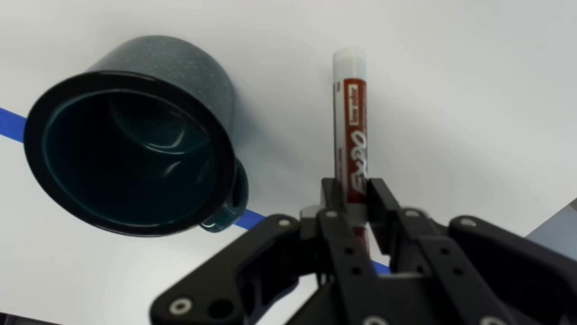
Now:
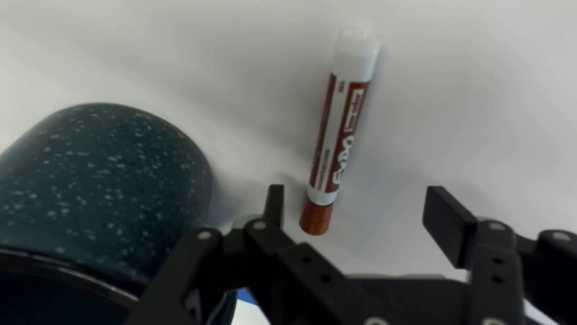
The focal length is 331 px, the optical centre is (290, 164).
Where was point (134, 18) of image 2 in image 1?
out of view
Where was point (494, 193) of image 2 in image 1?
[418, 111]
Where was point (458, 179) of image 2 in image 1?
[389, 100]
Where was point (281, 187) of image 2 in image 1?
on the gripper
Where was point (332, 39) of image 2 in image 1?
out of view
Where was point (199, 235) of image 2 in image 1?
on the gripper
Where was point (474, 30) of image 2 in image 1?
out of view
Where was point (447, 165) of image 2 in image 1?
[378, 88]
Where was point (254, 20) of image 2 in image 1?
out of view
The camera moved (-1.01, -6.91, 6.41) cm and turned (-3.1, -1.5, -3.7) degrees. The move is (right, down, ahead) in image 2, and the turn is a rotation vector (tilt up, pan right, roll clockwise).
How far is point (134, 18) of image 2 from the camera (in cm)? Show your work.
In image 1: out of view, so can't triangulate
Depth ~ 13.9 cm
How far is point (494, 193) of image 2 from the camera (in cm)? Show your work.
In image 1: (418, 111)
Lens distortion: small
Without the rotation = (418, 111) rotated by (3.1, 1.5, 3.7) degrees = (433, 101)
Shift in y = 101 - 193 = -92 px
Pixels from centre = 101 - 164 = -63 px
Depth = (focal length * move down - pixels from centre * move ahead) / shift = (331 * (-6.91) - (-63) * 6.41) / (-92) = (-2287.21 - (-403.83)) / (-92) = -1883.38 / (-92) = 20.5 cm
